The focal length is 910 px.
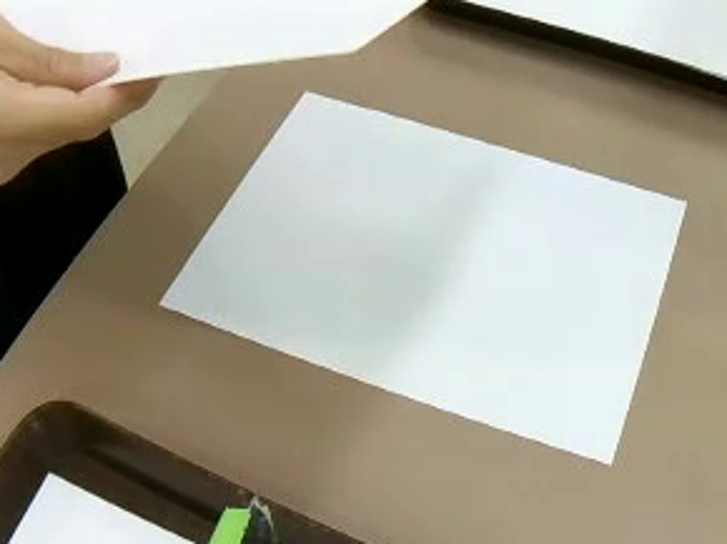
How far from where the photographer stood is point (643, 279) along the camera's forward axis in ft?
1.855

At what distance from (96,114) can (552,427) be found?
0.998ft

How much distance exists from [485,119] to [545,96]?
0.053 meters

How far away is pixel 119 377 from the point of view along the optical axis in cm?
54.4

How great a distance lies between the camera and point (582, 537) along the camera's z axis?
0.469 meters

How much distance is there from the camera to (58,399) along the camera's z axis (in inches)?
21.15

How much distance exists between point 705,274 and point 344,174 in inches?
10.07

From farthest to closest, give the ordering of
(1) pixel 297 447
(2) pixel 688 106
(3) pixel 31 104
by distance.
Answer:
(2) pixel 688 106, (1) pixel 297 447, (3) pixel 31 104

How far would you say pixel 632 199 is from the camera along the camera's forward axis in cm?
60.5

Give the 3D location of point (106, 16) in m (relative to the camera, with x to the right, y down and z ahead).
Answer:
(-0.121, -0.115, 0.395)

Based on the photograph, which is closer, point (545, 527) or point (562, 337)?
point (545, 527)

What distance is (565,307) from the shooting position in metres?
0.557

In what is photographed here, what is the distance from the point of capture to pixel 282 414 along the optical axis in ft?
1.720

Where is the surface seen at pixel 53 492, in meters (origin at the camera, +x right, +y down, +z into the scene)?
(-0.182, 0.127, 0.496)

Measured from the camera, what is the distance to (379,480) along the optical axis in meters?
0.497

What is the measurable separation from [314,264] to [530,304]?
0.462 feet

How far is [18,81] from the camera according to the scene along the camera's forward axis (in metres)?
0.371

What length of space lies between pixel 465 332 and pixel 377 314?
0.182 ft

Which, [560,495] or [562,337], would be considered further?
[562,337]

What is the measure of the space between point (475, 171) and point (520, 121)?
6.1 centimetres

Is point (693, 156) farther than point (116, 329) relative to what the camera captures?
Yes

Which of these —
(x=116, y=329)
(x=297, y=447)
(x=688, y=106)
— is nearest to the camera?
(x=297, y=447)

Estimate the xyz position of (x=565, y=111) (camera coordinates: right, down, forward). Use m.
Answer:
(0.149, -0.120, 0.658)
